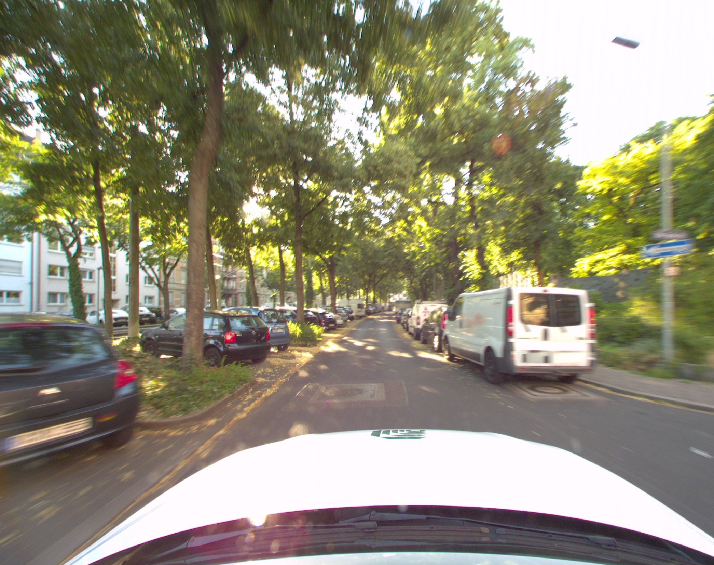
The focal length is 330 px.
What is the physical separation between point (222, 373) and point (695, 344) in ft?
30.8

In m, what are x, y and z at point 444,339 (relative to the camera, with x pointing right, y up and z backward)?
(2.76, -1.75, -9.96)

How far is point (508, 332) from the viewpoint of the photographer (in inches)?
231

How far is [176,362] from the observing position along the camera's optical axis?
24.0 feet

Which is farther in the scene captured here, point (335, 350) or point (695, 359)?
point (335, 350)

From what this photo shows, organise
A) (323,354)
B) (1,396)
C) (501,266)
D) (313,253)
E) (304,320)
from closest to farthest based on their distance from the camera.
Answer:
(1,396)
(323,354)
(304,320)
(313,253)
(501,266)

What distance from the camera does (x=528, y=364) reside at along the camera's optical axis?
19.1 feet

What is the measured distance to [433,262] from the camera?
27.5 metres

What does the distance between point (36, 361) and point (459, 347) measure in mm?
7568

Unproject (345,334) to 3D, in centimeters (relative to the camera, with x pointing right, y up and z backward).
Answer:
(-59, -321, -2043)

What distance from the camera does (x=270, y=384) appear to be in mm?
7356

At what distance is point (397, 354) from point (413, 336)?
747 cm

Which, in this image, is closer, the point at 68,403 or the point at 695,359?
the point at 68,403

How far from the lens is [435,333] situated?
11375 mm

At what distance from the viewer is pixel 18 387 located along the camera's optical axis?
311 centimetres

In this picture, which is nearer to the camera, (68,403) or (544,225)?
(68,403)

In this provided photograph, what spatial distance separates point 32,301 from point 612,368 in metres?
47.3

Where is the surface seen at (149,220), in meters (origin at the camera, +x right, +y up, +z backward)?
(-4.38, 1.28, -7.76)

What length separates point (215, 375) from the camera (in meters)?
6.10

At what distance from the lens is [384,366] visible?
8911mm

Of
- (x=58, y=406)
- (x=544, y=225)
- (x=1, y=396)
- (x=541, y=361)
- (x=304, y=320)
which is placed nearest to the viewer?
(x=1, y=396)

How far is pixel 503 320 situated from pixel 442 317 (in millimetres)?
5239

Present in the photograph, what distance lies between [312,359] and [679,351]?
9.45m
